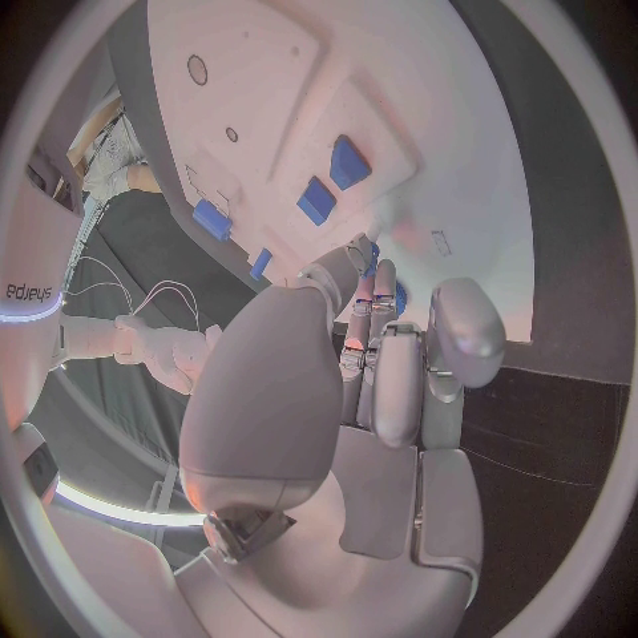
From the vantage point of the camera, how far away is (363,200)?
0.107 m

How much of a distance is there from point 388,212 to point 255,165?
11.4 centimetres

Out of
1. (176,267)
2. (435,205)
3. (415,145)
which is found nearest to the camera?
(415,145)

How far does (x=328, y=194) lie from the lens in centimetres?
11.6

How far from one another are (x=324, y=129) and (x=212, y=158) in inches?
5.84

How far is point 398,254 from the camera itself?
13.7 cm

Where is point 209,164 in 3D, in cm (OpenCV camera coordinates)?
(-12.4, -13.8, 14.7)

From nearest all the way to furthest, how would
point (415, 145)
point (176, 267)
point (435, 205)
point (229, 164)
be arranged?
point (415, 145) → point (435, 205) → point (229, 164) → point (176, 267)

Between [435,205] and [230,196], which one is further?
[230,196]

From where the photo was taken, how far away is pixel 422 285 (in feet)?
0.485

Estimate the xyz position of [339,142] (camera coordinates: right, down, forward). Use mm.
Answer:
(10, -78, 80)

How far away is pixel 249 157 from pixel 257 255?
0.203 meters

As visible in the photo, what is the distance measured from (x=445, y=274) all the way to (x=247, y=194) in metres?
0.209

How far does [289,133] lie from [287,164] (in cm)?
2.4

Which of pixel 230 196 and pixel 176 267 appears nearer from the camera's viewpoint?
pixel 230 196

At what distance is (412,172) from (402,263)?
2.91 inches

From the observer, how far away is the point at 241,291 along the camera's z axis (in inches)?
43.54

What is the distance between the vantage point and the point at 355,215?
0.134m

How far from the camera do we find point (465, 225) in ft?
0.266

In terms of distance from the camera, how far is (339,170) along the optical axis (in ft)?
0.265

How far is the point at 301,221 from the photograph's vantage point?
0.169 metres

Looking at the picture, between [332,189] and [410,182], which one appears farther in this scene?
[332,189]

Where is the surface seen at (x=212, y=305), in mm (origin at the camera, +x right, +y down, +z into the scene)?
(-742, -86, 1083)
